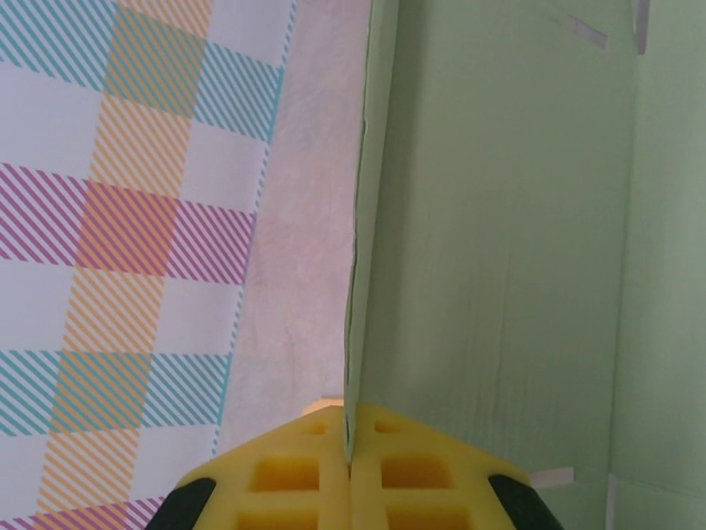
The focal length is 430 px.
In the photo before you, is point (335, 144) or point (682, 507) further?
point (335, 144)

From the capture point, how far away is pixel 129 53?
431 mm

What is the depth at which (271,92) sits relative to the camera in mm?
512

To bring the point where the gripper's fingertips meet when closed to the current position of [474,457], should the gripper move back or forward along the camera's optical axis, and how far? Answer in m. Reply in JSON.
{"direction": "back", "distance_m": 0.025}

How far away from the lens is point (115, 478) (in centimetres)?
47.9

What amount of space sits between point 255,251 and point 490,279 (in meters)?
0.378

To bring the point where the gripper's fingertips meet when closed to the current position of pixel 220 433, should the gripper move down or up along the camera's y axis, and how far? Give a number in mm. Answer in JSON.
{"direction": "down", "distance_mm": 155}

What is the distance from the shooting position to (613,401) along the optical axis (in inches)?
5.64

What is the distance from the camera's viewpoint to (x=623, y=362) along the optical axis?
0.469 feet

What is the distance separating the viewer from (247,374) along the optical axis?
0.448 m

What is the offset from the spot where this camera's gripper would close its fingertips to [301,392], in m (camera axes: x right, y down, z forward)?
(-0.038, 0.067, 0.260)

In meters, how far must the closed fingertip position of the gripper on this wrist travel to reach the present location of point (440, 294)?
0.045

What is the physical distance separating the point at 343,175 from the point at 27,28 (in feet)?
1.061

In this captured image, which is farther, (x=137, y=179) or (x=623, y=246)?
(x=137, y=179)

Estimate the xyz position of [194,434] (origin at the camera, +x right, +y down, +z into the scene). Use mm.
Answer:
(-183, 202, 519)

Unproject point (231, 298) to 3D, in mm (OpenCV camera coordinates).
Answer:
(-139, 39, 521)

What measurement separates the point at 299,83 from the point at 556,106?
1.138 ft

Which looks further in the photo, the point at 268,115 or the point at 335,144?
the point at 268,115

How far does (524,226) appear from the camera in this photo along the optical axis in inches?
5.15

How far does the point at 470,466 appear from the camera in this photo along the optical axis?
0.214 ft

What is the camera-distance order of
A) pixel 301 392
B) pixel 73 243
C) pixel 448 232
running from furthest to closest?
pixel 73 243 → pixel 301 392 → pixel 448 232

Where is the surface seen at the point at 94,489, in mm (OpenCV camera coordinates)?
(-277, 244, 470)

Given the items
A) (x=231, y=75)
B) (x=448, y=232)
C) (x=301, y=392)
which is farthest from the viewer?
(x=231, y=75)

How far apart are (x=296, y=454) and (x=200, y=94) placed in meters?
0.481

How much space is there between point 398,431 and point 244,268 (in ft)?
1.533

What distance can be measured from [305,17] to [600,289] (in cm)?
42.6

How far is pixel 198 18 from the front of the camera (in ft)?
1.508
